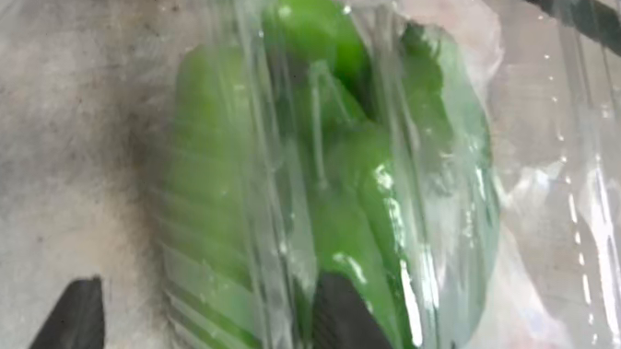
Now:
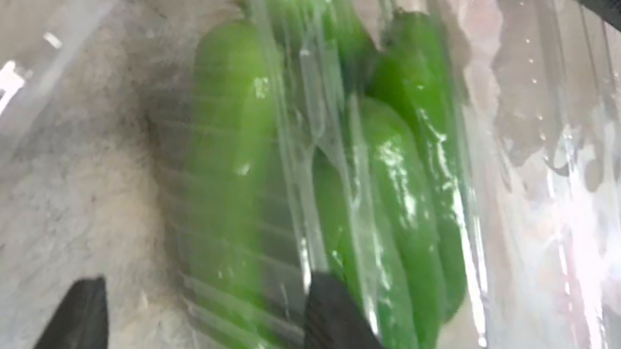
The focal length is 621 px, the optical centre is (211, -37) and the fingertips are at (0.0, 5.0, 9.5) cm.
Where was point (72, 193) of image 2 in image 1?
[15, 236]
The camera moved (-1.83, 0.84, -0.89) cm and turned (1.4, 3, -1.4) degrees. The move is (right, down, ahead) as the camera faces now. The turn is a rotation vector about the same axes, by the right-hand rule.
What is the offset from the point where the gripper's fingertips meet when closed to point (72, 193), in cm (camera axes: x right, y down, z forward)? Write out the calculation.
Match in image 1: (15, 236)
Lens distortion: small
With the camera's turn undone = (15, 236) rotated by (-1.4, -3, 1.4) degrees = (-31, 254)
Parallax in x = -31 - 72 = -103 px
Pixels from centre = -31 - 211 = -242 px
Depth = (focal length · move right - pixels from centre · move ahead) / parallax = (621 · (-1.83) - (-242) · (-0.89)) / (-103) = (-1136.43 - 215.38) / (-103) = -1351.81 / (-103) = 13.1 cm
Right of the camera ≈ -3.0 cm
Down from the camera ≈ 4.6 cm
From the fingertips = (right, down, depth) - fingertips = (-3.0, 4.6, 13.1) - (0.0, 5.0, 9.5) = (-3.0, -0.4, 3.6) cm
Would closing now pinch that exact spot? no
